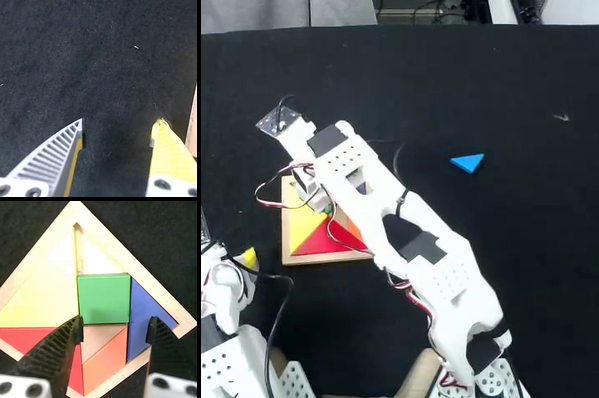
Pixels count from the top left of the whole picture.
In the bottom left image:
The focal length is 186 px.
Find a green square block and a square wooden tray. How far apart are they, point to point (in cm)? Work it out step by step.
Green square block: at (103, 297), depth ≈ 13.6 cm
Square wooden tray: at (30, 262), depth ≈ 12.7 cm
Gap in the image plane ≈ 5.5 cm
Depth gap = 13.6 − 12.7 = 0.9 cm
Distance = √(gap in the image plane² + depth gap²) = √(5.5² + 0.9²) = 5.6 cm
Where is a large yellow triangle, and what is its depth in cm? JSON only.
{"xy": [46, 299], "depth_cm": 13.6}
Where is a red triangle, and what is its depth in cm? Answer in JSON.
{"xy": [21, 338], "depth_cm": 14.7}
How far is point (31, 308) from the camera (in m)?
0.139
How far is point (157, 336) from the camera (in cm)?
10.8
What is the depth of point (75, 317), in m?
0.125
